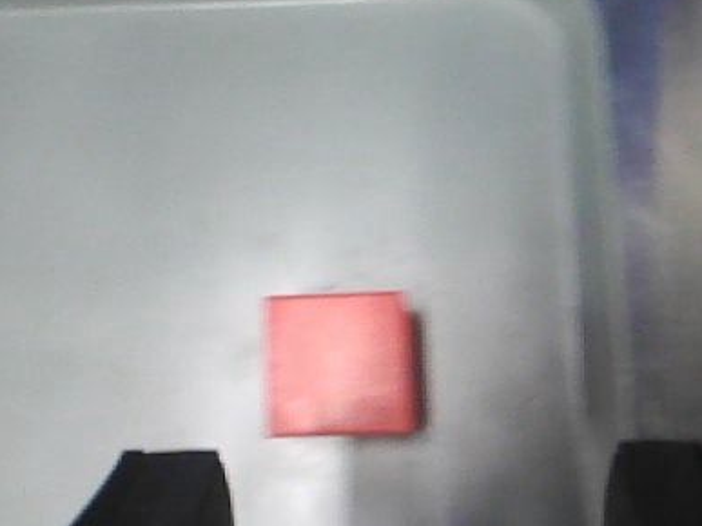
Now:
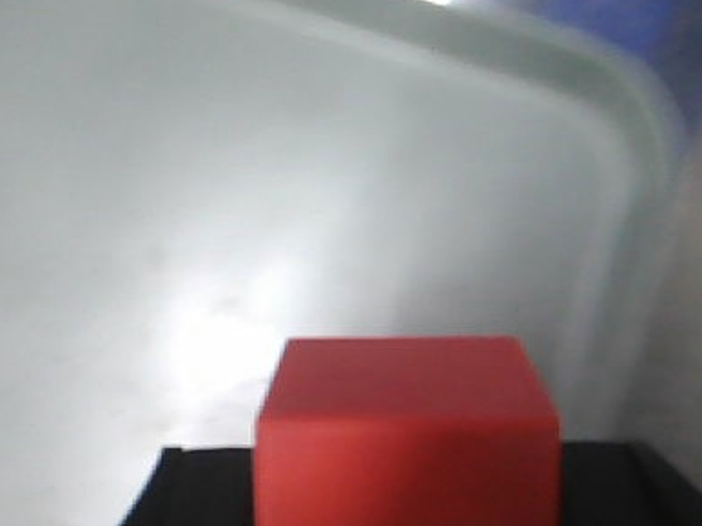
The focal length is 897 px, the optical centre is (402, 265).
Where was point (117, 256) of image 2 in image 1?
[193, 188]
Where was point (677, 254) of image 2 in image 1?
[660, 34]
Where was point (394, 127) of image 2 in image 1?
[387, 11]
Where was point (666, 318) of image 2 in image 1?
[668, 89]
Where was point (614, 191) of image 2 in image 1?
[588, 1]
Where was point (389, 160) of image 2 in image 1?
[391, 39]
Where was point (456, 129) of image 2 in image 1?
out of view
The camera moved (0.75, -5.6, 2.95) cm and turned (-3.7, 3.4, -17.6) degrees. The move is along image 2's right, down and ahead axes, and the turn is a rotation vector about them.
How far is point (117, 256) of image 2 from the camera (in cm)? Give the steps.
In image 1: (193, 188)
Lens distortion: small
With the camera's turn undone = (193, 188) rotated by (3.7, -3.4, 17.6) degrees = (178, 59)
Parallax in y = 59 - 256 = -197 px
Pixels from centre = 59 - 265 = -206 px
Depth = (focal length · move down - pixels from centre · move ahead) / parallax = (897 · (-5.6) - (-206) · 2.95) / (-197) = (-5023.2 - (-607.7)) / (-197) = -4415.5 / (-197) = 22.4 cm
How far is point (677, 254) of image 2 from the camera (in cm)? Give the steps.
In image 1: (660, 34)
Lens distortion: small
With the camera's turn undone = (660, 34) rotated by (3.7, -3.4, 17.6) degrees = (674, 58)
Parallax in y = 58 - 254 = -196 px
Pixels from centre = 58 - 265 = -207 px
Depth = (focal length · move down - pixels from centre · move ahead) / parallax = (897 · (-5.6) - (-207) · 2.95) / (-196) = (-5023.2 - (-610.65)) / (-196) = -4412.55 / (-196) = 22.5 cm
